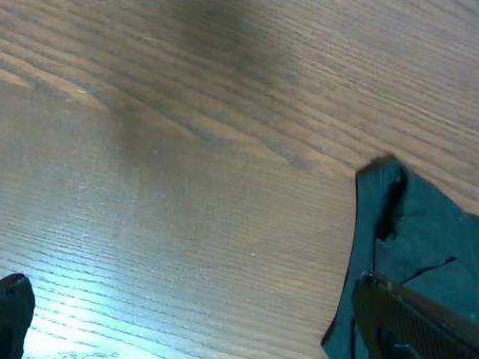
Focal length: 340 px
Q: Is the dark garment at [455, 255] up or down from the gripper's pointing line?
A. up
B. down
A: B
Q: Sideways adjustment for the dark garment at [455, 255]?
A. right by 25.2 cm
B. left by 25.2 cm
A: A
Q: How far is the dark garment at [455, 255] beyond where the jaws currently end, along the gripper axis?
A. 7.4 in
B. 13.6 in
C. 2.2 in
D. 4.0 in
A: A
